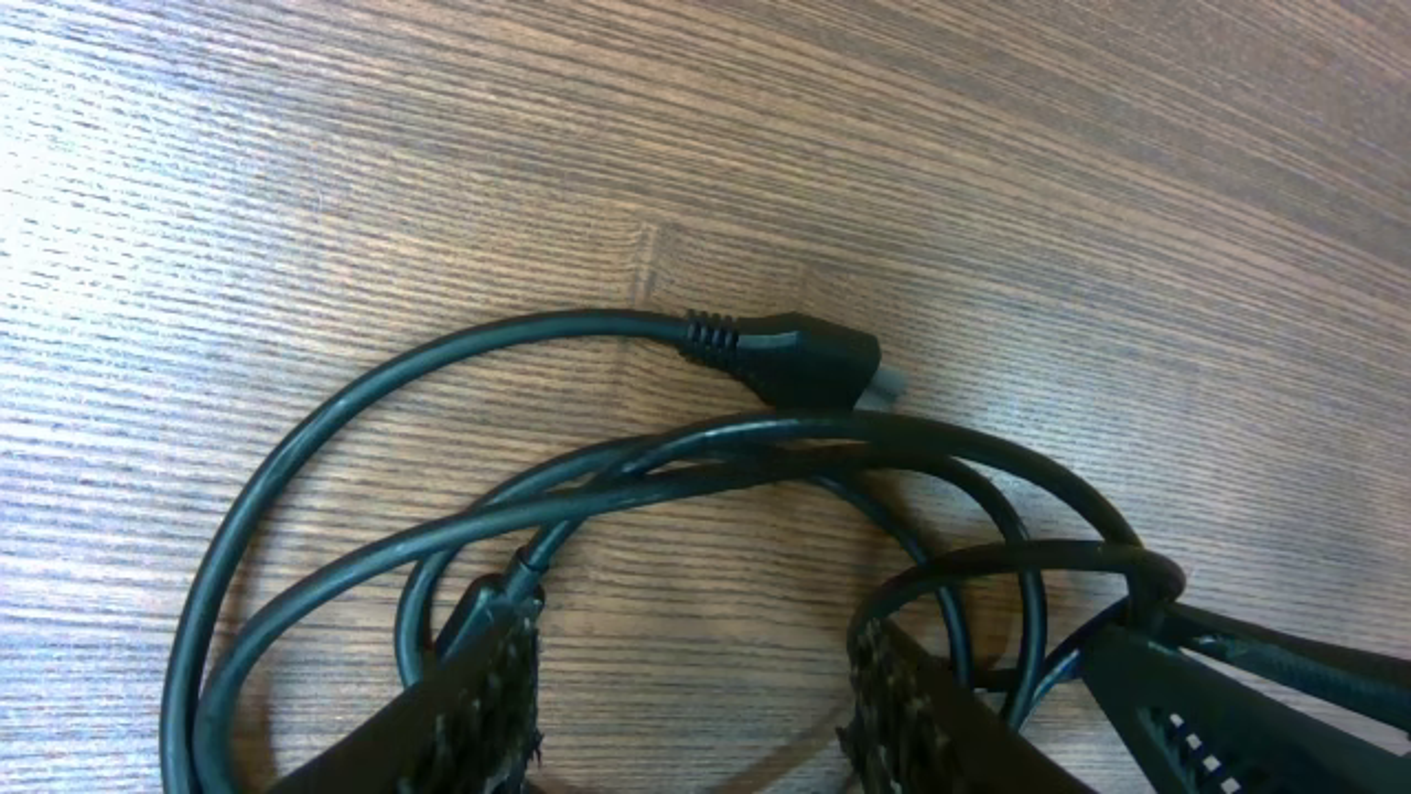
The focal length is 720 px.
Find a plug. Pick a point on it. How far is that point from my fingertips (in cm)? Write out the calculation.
Where the fingertips would meet: pixel (700, 652), depth ≈ 9.5 cm
Plug: pixel (805, 360), depth ≈ 15.6 cm
Forward = object depth - fingertip depth = 15.6 - 9.5 = 6.1 cm
Right of the fingertips ≈ 2.2 cm
Down from the fingertips ≈ -4.2 cm
Distance = sqrt(forward^2 + right^2 + down^2) = sqrt(6.1^2 + 2.2^2 + (-4.2)^2) = 7.7 cm
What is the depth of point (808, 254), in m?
0.17
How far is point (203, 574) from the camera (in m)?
0.13
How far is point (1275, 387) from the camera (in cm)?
22.3
